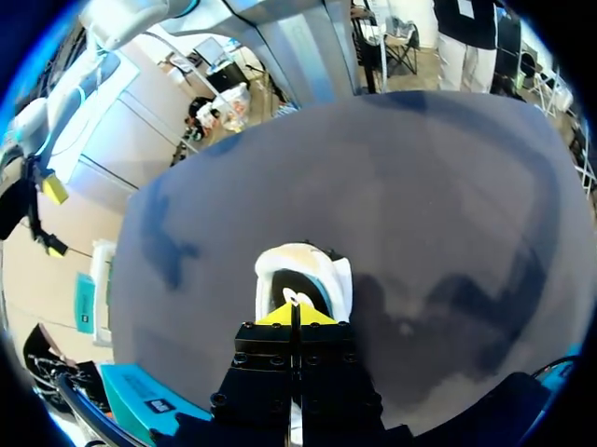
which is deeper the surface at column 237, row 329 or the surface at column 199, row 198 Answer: Comparing the surface at column 237, row 329 with the surface at column 199, row 198, the object at greater depth is the surface at column 199, row 198.
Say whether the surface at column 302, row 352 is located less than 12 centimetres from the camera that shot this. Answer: yes
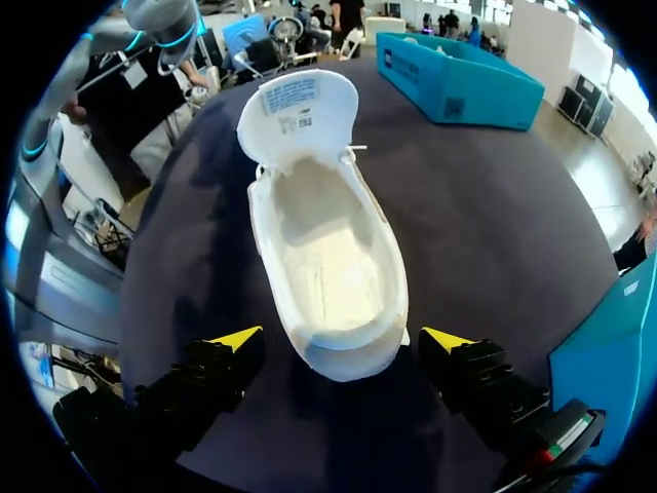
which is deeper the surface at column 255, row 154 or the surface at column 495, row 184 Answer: Comparing the surface at column 255, row 154 with the surface at column 495, row 184, the object at greater depth is the surface at column 495, row 184.
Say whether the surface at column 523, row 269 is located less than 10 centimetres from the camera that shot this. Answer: no
